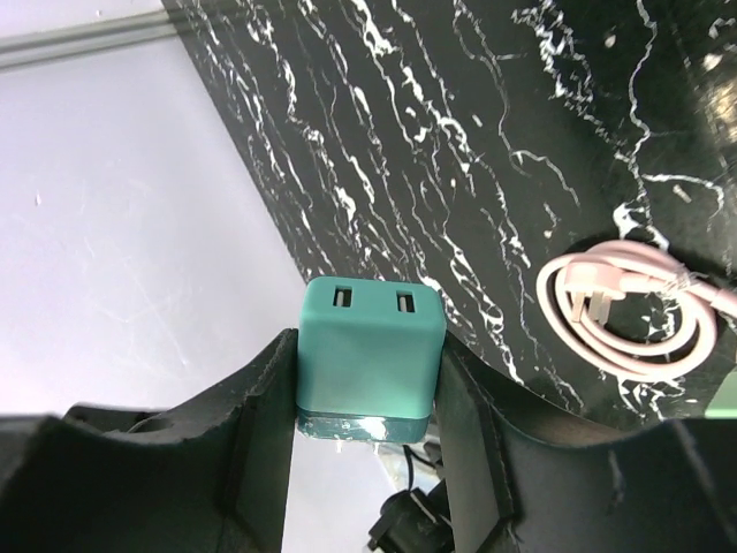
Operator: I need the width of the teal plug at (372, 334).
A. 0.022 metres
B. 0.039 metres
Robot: B
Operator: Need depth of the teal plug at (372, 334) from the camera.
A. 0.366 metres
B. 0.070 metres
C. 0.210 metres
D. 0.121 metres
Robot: D
